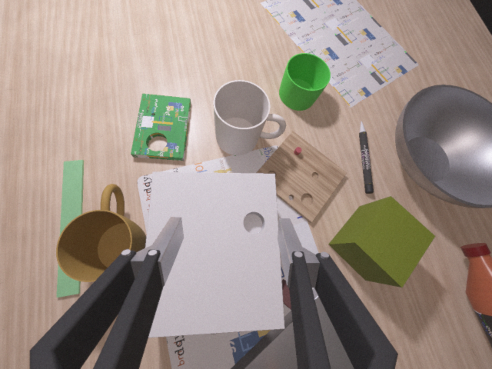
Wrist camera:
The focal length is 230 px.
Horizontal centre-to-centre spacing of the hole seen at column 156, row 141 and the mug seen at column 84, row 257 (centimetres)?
16.0

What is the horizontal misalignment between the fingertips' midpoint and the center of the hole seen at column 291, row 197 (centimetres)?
12.2

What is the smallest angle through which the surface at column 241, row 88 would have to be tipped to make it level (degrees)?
89

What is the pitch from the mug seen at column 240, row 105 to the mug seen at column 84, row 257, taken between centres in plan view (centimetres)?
24.0

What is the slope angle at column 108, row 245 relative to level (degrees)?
0

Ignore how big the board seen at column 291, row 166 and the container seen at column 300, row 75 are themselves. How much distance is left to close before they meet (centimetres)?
4.8

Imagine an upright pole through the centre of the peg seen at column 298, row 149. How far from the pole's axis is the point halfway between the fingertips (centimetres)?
18.5

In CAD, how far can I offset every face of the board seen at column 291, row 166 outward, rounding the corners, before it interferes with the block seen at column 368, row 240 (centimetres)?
4.2

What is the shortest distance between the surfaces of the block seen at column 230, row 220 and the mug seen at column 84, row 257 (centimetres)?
1.5

